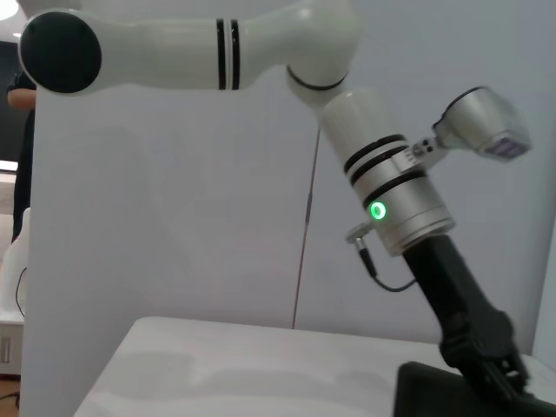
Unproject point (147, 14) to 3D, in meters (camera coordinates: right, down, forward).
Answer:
(-0.175, -0.253, 0.683)

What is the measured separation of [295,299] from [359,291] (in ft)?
0.303

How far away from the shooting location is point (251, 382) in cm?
56.0

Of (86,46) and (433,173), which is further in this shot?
(433,173)

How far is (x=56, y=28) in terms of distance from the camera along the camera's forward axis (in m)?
0.368

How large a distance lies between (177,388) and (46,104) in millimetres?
409

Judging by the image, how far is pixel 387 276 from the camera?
75.6 centimetres

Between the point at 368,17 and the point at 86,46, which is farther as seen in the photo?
the point at 368,17

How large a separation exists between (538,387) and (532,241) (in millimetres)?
216

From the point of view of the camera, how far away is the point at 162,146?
2.319 ft

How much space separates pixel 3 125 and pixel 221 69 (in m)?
4.925

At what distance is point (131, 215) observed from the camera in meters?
0.714

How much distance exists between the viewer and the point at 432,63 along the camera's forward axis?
2.378 feet

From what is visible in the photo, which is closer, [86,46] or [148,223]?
[86,46]

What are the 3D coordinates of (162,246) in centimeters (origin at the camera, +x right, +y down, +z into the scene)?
(-16.5, 4.9, 72.2)

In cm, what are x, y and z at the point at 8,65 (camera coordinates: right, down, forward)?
(-257.1, -135.8, 496.1)

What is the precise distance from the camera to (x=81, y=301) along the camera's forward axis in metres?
0.724

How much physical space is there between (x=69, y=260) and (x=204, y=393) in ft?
1.004

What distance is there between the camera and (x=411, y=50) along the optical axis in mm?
720

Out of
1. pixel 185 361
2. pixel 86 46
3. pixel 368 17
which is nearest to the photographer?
pixel 86 46

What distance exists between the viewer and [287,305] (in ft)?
2.439

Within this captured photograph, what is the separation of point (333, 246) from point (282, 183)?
115mm

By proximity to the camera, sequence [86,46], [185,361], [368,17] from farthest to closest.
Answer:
[368,17] → [185,361] → [86,46]
